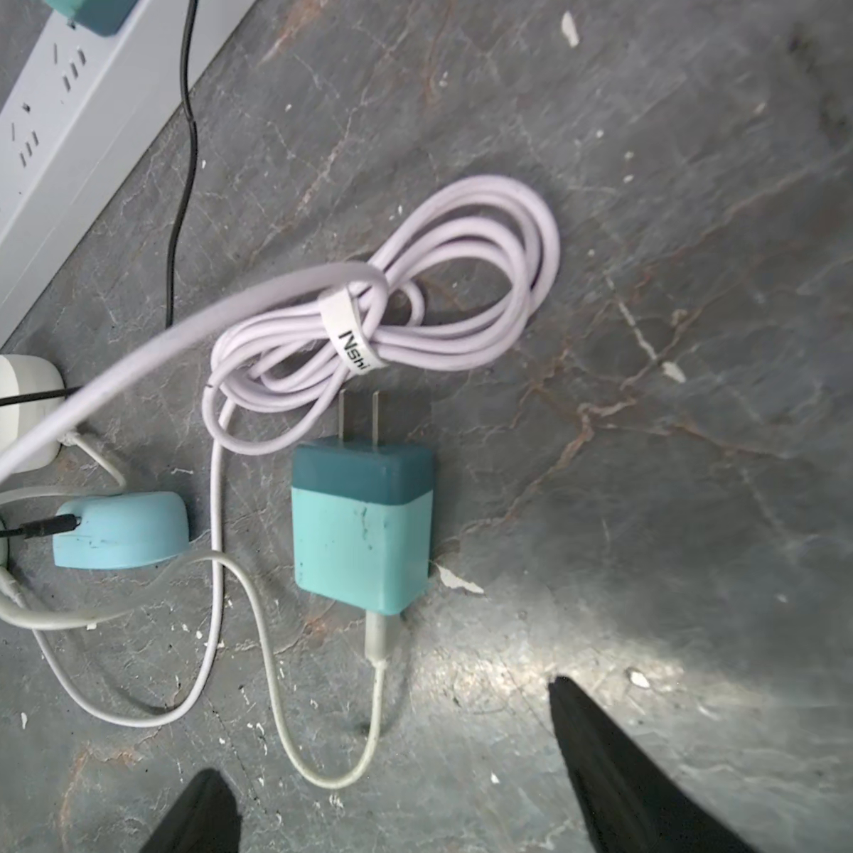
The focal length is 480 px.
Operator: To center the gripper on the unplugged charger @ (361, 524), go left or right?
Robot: The answer is left.
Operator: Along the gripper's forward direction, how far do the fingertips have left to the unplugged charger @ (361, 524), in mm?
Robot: 60 mm or so.
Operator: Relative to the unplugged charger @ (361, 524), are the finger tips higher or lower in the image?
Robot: In the image, the finger tips appear lower than the unplugged charger @ (361, 524).
